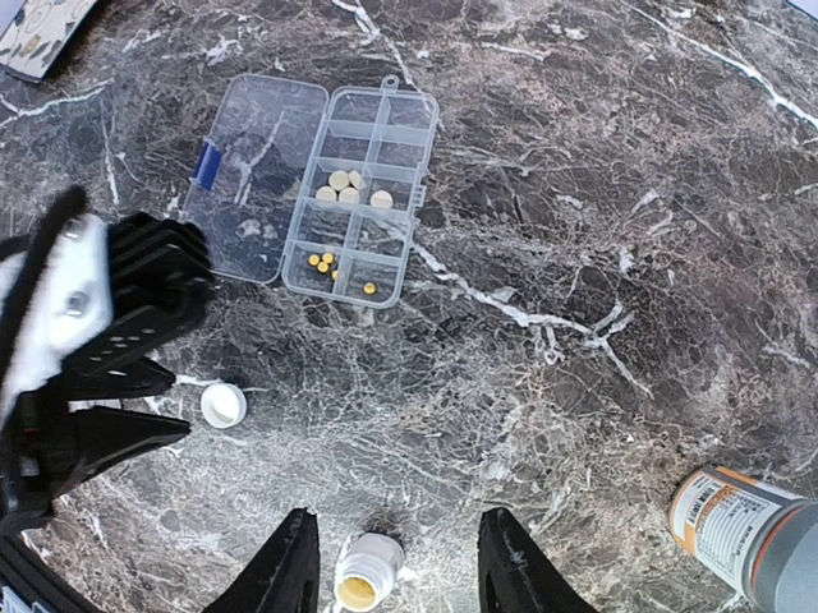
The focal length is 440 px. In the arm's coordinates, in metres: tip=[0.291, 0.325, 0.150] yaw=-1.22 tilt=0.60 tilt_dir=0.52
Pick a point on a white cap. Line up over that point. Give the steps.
White cap: at (223, 399)
Where the gripper would land: (429, 441)
Gap right in the picture ≈ -0.119 m
Gap up in the picture ≈ 0.020 m
Picture right, in the arm's axes = (cos(yaw), sin(yaw)) = (cos(-1.22), sin(-1.22)) = (0.344, -0.939)
Picture up, in the arm's axes = (-sin(yaw), cos(yaw)) = (0.939, 0.344)
Move = gap right × picture right + gap up × picture up = -0.119 × (0.344, -0.939) + 0.020 × (0.939, 0.344) = (-0.022, 0.119) m
Target = tip + move = (0.291, 0.325) + (-0.022, 0.119) = (0.269, 0.444) m
Length of the move = √((-0.022)² + 0.119²) = 0.121 m
Already lined up (within 0.02 m)? 0.121 ≥ 0.02, so no
